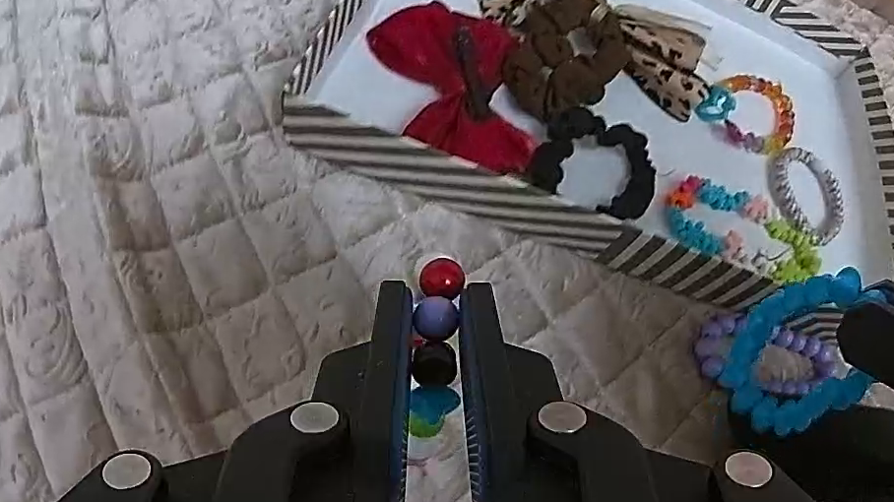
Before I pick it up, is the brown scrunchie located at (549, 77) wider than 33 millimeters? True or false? true
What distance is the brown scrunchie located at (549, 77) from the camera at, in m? Somewhere near 0.286 meters.
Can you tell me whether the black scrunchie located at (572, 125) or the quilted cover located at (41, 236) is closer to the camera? That would be the quilted cover.
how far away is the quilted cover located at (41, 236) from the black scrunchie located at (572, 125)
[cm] Just about 23.8 centimeters.
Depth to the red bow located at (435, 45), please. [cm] 29.0 centimeters.
